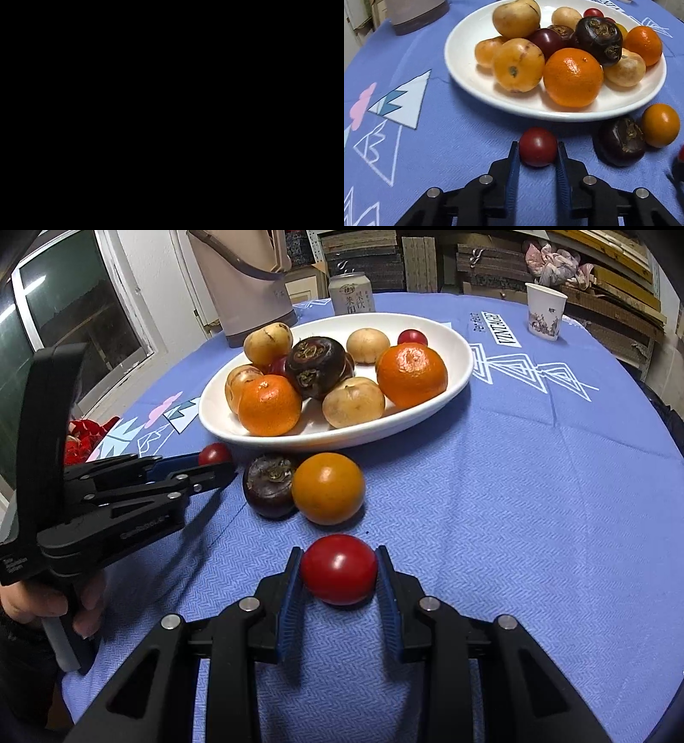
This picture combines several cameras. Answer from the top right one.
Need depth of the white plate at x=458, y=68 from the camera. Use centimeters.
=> Around 14.6 centimeters.
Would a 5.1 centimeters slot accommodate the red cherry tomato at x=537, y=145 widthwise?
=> Yes.
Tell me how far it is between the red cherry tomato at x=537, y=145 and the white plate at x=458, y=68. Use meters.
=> Around 0.099 meters.
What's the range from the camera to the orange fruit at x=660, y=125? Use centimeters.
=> Around 11.1 centimeters.
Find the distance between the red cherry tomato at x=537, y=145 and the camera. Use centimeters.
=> Around 11.1 centimeters.
